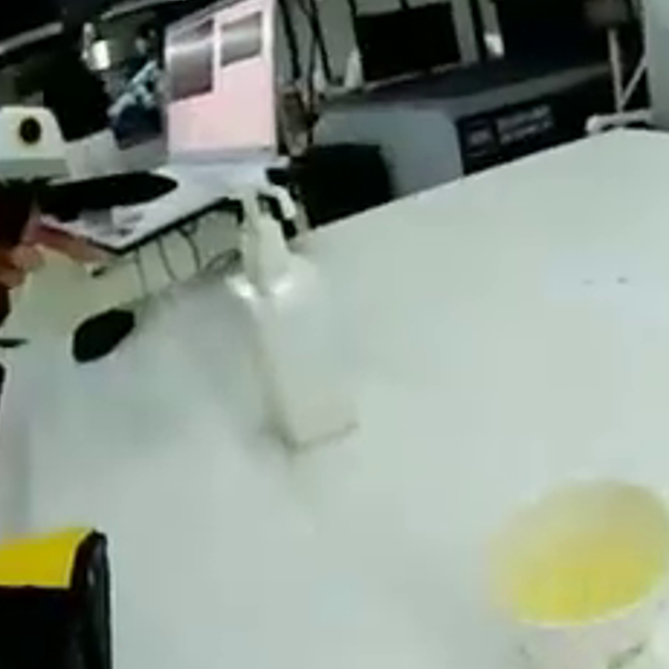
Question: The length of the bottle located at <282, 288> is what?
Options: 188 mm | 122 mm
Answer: 188 mm

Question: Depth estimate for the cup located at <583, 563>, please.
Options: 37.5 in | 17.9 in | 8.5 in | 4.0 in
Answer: 8.5 in

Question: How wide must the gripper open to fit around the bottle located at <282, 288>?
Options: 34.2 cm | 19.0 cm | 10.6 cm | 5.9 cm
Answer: 5.9 cm

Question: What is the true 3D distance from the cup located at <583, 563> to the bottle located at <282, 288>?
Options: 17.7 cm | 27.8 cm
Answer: 27.8 cm

